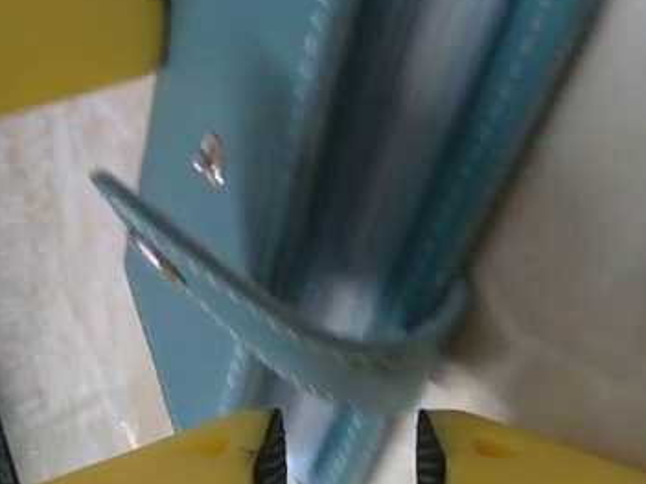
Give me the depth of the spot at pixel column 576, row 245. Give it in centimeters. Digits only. 8.2
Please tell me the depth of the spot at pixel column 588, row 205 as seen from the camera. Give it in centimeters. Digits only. 8.0
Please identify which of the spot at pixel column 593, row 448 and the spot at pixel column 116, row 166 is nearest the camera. spot at pixel column 593, row 448
